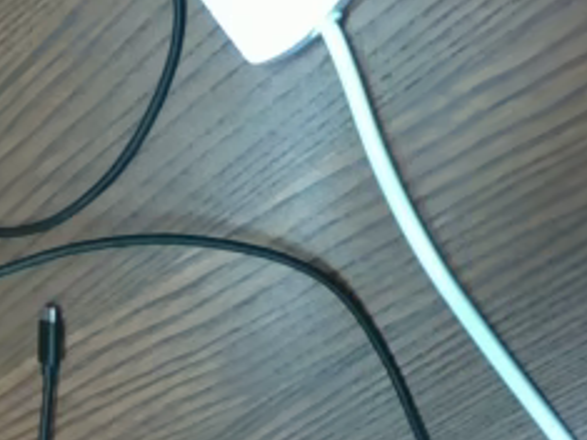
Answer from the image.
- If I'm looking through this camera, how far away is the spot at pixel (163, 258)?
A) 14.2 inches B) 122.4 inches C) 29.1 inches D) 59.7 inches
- A
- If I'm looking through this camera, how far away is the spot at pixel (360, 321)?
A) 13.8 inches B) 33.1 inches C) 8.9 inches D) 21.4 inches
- A
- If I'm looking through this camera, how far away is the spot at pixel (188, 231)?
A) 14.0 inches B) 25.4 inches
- A
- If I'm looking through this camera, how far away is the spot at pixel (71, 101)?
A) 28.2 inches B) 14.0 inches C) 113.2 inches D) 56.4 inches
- B
